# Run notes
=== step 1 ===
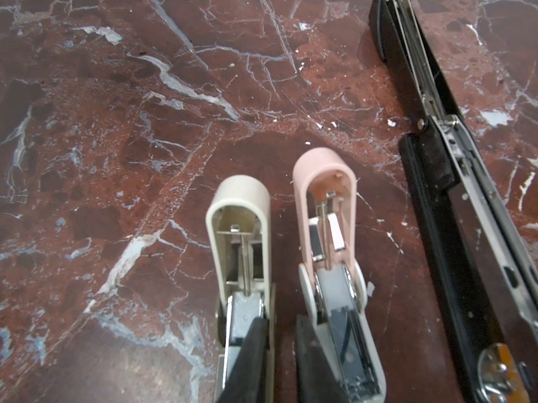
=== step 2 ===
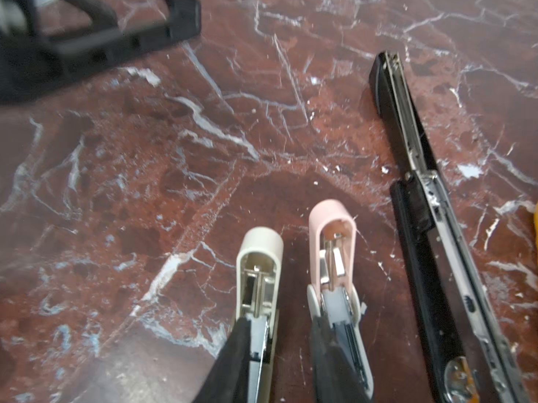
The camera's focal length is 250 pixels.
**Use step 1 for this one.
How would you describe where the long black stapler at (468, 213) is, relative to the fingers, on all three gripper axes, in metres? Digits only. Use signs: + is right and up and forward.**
[0.099, 0.019, 0.045]

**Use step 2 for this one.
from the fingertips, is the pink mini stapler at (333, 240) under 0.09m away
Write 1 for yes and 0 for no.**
1

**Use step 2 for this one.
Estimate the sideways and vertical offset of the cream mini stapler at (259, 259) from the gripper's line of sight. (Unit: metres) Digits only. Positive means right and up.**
[-0.008, 0.003]

